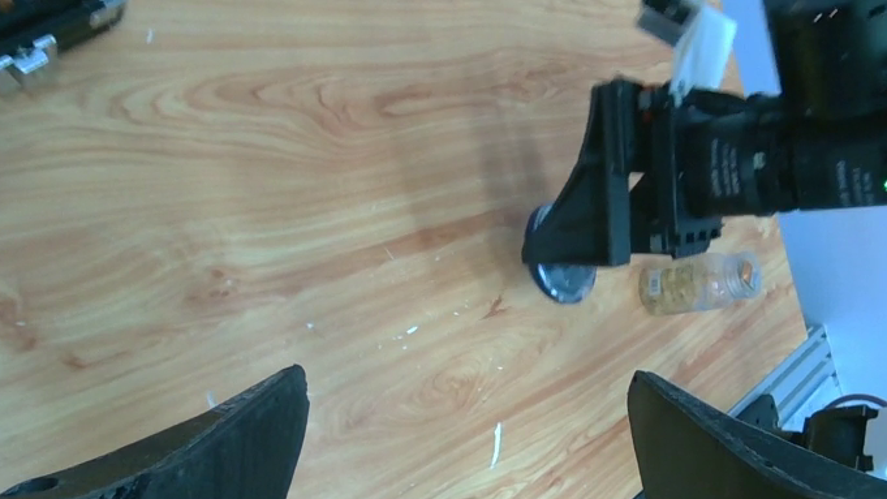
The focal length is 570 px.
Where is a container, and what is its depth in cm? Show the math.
Location: (702, 283)
Endpoints: (639, 293), (760, 272)
Apparent size = √((760 − 639)² + (293 − 272)²) = 123 px
Actual size ≈ 10.3 cm
Depth = focal length × actual size ÷ apparent size = 570 × 10.3 ÷ 123 = 47.7 cm
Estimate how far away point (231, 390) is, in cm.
30.1
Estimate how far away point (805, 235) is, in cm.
77.0
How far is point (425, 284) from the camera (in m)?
0.384
